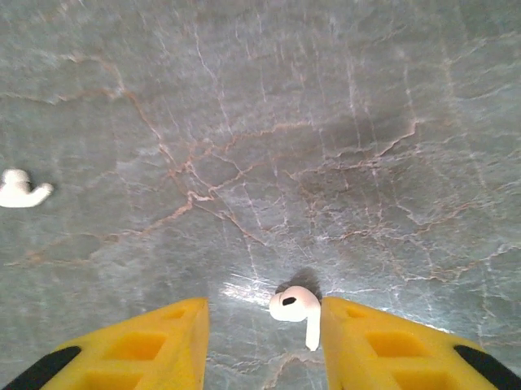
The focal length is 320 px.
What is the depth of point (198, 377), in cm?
8.1
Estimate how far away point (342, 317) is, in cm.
7.6
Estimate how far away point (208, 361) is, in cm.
17.3
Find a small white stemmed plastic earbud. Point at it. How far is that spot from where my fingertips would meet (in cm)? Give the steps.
Where the fingertips would meet: pixel (265, 311), depth ≈ 9.3 cm
Small white stemmed plastic earbud: pixel (17, 195), depth ≈ 18.5 cm
Ahead = object depth − fingertip depth = 18.5 − 9.3 = 9.2 cm
Right of the fingertips ≈ -14.5 cm
Down from the fingertips ≈ -3.3 cm
Straight-line distance = √(ahead² + right² + down²) = √(9.2² + (-14.5)² + (-3.3)²) = 17.5 cm
